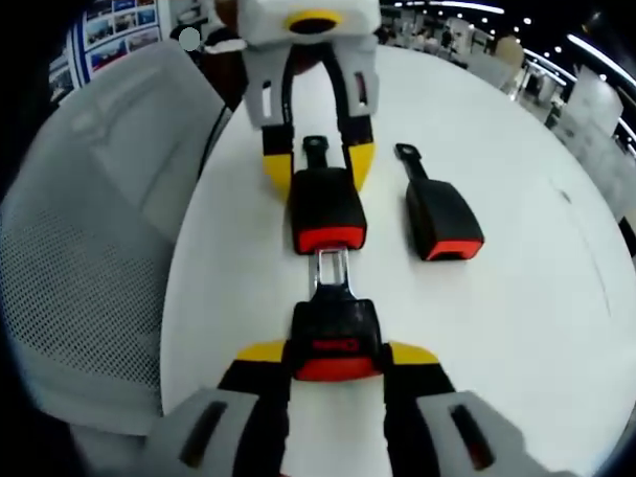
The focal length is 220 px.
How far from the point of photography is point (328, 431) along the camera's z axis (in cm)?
9.3

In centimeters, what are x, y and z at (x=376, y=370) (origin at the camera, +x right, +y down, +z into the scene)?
(3.0, 6.9, 9.8)

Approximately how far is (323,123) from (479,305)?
0.901 ft

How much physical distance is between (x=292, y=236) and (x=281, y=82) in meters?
0.11

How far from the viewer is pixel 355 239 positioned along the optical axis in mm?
145

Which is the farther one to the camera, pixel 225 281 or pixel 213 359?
pixel 225 281

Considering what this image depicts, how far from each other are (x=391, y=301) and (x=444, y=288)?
1.72 inches

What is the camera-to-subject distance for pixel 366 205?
185mm

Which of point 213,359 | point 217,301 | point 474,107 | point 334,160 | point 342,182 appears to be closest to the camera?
point 213,359

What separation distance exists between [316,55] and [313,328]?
0.621ft

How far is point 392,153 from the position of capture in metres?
0.23

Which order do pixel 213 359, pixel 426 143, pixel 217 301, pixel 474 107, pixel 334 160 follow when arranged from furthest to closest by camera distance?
pixel 474 107 > pixel 426 143 > pixel 334 160 > pixel 217 301 > pixel 213 359

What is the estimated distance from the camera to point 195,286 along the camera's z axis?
0.15 meters

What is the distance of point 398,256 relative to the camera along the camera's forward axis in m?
0.16

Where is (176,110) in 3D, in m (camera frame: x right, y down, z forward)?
(-0.192, -0.173, 0.214)

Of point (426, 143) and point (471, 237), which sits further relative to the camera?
point (426, 143)

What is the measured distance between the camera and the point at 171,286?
0.482 feet

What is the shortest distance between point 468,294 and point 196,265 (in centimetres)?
21.4

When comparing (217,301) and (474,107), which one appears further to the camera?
(474,107)

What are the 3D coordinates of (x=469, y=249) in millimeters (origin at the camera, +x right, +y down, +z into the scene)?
(110, 7, 135)

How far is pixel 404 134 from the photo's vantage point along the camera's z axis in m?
0.26

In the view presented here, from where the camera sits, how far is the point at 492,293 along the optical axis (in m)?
0.14
